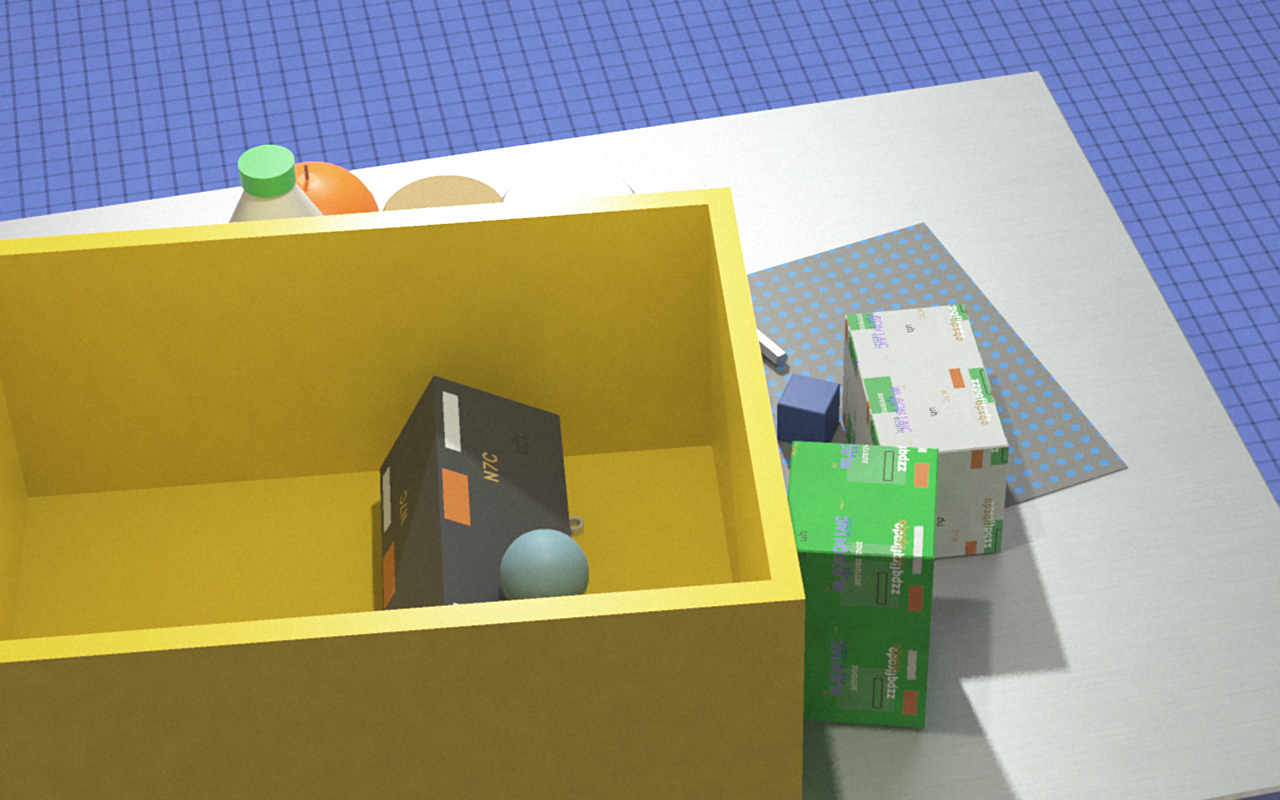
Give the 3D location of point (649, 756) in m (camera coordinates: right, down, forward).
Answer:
(0.004, 0.163, 1.313)

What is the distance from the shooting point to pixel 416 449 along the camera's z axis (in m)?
1.471

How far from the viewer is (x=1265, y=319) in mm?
2743

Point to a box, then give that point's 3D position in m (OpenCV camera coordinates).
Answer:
[865, 578], at (0.107, 0.085, 1.359)

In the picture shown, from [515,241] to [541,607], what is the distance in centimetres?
28.0

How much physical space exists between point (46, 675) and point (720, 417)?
1.333ft

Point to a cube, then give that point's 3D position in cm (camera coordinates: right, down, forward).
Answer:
(808, 410), at (9.2, 0.6, 156.2)

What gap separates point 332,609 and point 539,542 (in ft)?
0.587

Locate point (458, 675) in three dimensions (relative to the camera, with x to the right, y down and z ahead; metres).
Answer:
(-0.080, 0.122, 1.267)

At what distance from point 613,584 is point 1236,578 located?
1.066 ft

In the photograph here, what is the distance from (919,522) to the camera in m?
1.364

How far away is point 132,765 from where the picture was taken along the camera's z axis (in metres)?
1.288

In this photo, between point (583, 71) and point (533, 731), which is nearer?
point (533, 731)

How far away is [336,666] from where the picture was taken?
49.49 inches

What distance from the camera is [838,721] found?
4.681 feet

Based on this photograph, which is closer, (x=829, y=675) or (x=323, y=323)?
(x=829, y=675)

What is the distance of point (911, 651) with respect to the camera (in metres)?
1.388

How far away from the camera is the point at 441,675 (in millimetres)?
1266

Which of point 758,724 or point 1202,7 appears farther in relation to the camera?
point 1202,7
